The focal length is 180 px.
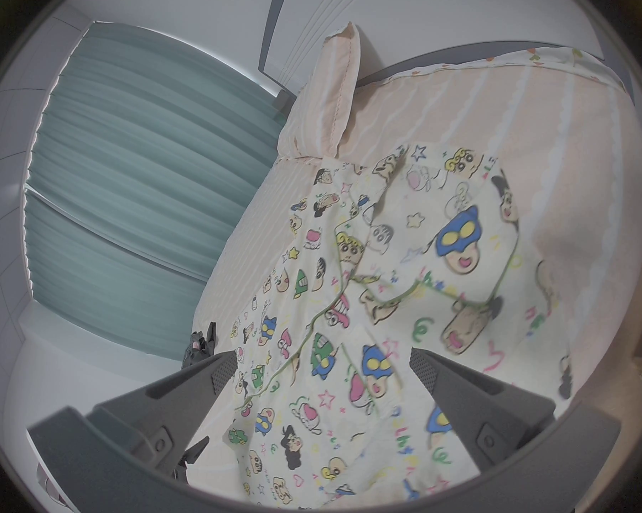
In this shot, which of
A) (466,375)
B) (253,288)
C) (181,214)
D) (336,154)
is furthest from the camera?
(181,214)

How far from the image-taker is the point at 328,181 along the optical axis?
34.8 cm

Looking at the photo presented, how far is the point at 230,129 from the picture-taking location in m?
1.22

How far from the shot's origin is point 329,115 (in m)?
0.43

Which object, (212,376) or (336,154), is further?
(336,154)

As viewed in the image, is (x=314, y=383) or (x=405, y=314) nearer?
(x=405, y=314)

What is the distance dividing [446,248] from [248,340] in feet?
1.39

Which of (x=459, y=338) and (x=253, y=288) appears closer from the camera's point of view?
(x=459, y=338)

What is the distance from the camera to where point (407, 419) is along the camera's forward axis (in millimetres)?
110

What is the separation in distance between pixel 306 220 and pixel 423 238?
229mm

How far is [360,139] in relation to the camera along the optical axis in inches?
15.56

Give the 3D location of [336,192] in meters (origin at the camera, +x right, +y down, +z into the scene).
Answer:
(0.029, -0.116, 0.323)

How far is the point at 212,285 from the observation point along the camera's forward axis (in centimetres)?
114.8

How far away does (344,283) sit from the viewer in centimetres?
23.2

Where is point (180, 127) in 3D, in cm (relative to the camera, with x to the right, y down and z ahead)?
(-108.0, -101.3, 103.1)

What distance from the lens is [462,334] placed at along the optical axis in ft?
0.38

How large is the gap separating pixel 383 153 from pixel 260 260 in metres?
0.43

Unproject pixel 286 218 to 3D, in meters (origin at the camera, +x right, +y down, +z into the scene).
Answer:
(-0.096, -0.106, 0.511)

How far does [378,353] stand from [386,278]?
0.08 metres

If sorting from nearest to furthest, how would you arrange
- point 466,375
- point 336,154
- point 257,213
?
point 466,375 → point 336,154 → point 257,213

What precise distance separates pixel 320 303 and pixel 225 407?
44.7cm

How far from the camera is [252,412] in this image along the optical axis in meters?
0.27

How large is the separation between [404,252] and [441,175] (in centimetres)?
10.6
